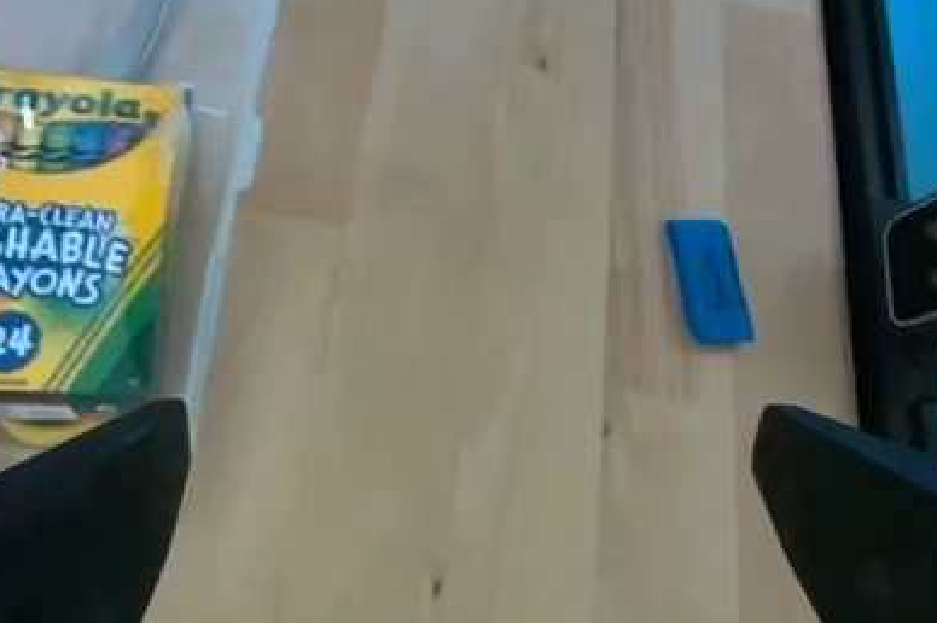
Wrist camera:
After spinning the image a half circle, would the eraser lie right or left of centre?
Left.
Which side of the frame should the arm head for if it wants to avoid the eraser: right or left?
Left.
